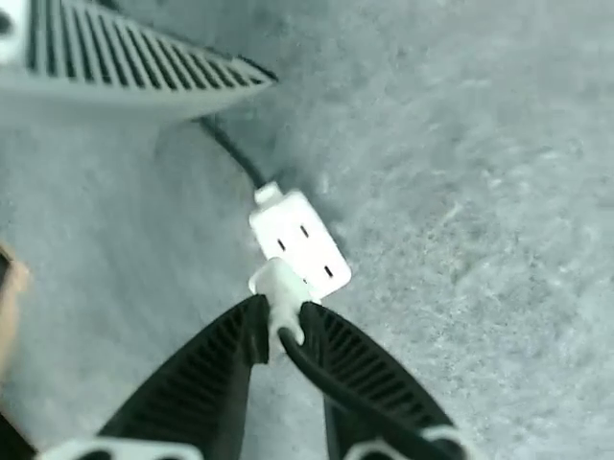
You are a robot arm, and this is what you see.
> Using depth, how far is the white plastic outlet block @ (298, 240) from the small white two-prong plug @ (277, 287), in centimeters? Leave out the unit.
6.7
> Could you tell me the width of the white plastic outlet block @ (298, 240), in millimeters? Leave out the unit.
31
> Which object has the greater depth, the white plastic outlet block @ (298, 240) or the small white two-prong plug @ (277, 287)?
white plastic outlet block
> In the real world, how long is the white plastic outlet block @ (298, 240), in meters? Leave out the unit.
0.060
